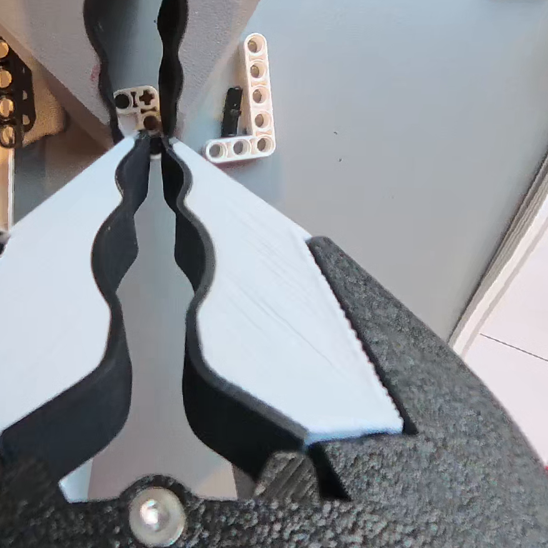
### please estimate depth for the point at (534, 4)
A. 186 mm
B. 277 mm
A.

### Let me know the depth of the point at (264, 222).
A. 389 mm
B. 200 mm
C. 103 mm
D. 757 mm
C.

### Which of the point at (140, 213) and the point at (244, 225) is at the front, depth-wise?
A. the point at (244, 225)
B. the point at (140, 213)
A.

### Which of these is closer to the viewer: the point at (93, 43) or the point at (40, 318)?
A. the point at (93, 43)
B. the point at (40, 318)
B.

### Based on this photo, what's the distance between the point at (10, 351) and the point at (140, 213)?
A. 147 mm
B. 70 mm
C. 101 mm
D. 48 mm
C.

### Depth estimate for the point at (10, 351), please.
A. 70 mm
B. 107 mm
A.

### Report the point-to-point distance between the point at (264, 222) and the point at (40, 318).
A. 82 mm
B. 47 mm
B.

